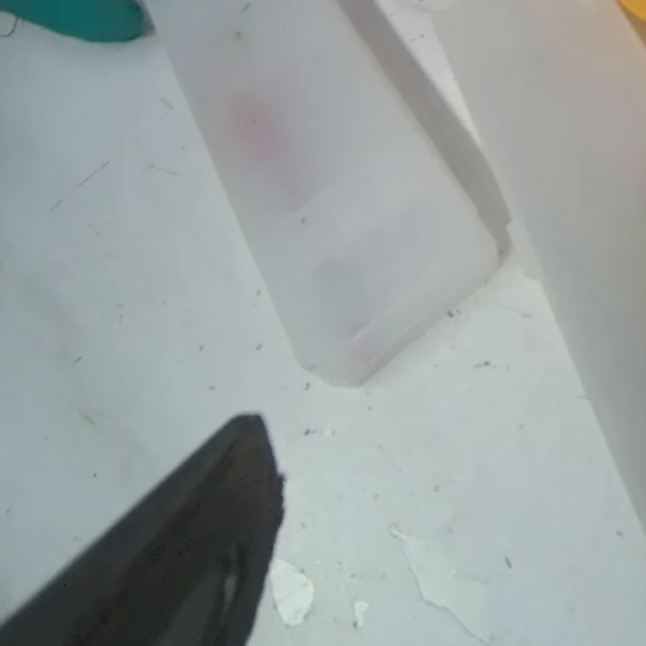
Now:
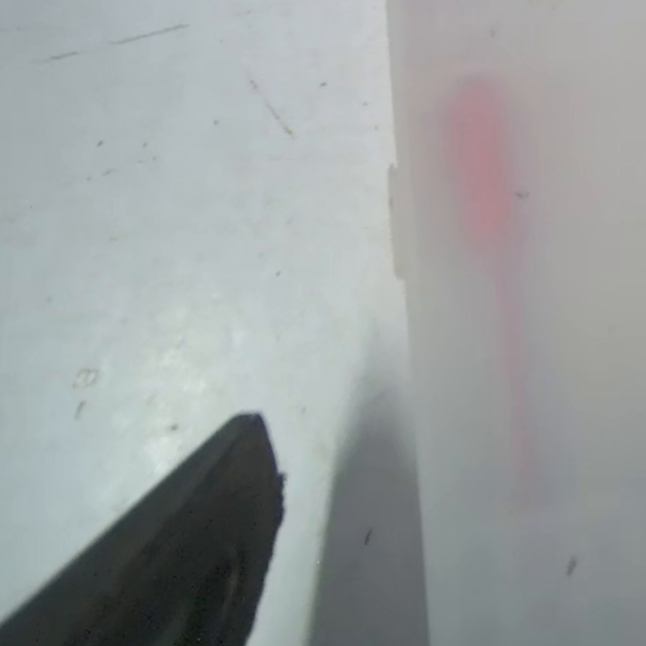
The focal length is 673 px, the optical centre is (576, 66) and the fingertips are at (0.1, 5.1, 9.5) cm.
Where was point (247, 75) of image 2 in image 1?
[146, 163]
